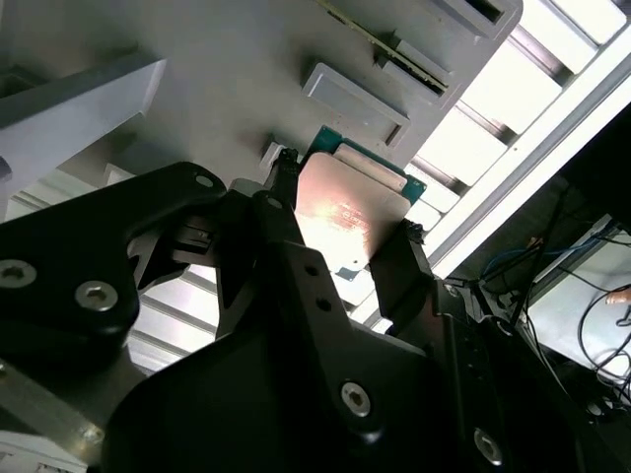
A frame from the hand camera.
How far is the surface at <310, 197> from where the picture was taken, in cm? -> approximately 13.9 cm
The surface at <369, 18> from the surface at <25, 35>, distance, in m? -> approximately 0.174 m
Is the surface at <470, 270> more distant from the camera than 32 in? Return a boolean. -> true
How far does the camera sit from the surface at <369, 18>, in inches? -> approximately 7.4 in
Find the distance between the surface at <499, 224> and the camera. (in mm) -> approximately 257 mm
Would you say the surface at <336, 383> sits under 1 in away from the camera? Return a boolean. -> false
